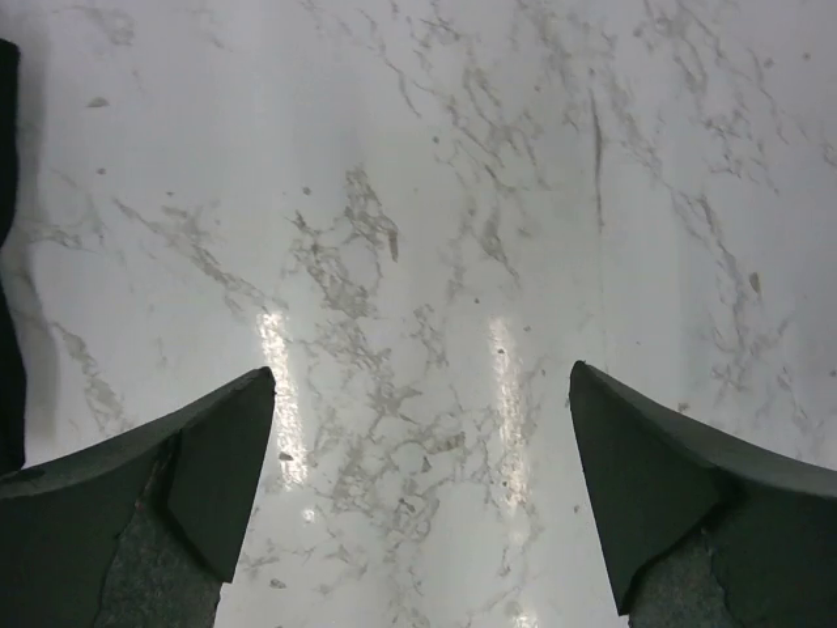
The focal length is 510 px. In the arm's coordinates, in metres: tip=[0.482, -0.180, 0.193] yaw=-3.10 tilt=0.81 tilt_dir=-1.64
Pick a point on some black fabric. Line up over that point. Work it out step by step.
Black fabric: pixel (13, 376)
Going straight down, the gripper lands at: (391, 323)
Gap right in the picture ~ -0.218 m
Gap up in the picture ~ -0.026 m
Picture right, in the arm's axes = (cos(yaw), sin(yaw)) = (cos(-3.10), sin(-3.10)) = (-0.999, -0.042)
Picture up, in the arm's axes = (-sin(yaw), cos(yaw)) = (0.042, -0.999)
Move = gap right * picture right + gap up * picture up = -0.218 * (-0.999, -0.042) + (-0.026) * (0.042, -0.999) = (0.217, 0.035) m
Target = tip + move = (0.482, -0.180) + (0.217, 0.035) = (0.699, -0.145) m
Distance to move = sqrt(0.217**2 + 0.035**2) = 0.220 m
Lined up before moving (within 0.02 m)? 0.220 >= 0.02, so no
